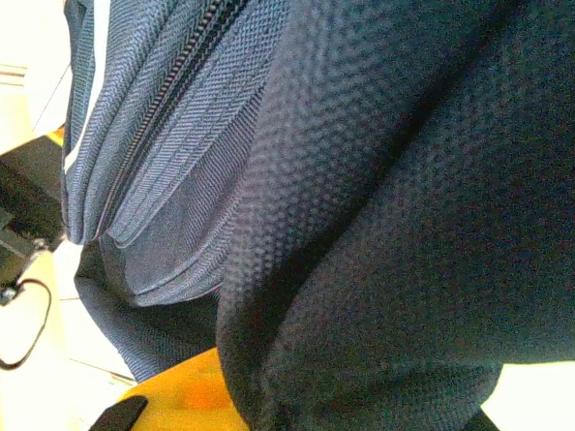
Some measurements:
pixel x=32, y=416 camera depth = 25 inches
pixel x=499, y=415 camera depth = 6 inches
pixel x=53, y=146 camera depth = 11 inches
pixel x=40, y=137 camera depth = 11 inches
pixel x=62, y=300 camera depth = 25 inches
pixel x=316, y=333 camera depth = 2 inches
